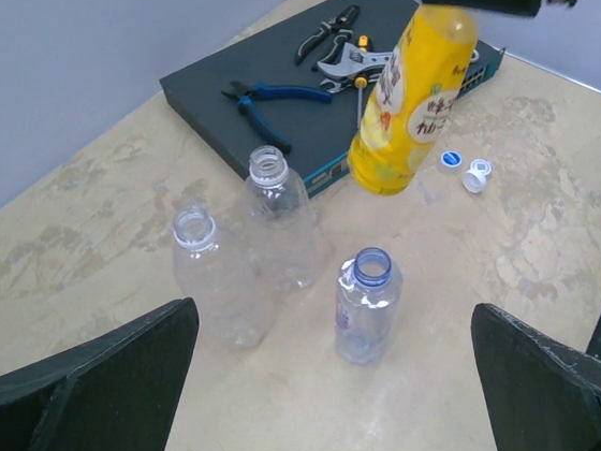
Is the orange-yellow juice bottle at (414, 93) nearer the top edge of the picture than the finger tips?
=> Yes.
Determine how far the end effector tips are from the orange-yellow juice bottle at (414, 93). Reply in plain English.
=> Distance is 0.252 m.
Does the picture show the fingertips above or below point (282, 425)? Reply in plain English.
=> In the picture, the fingertips are above point (282, 425).
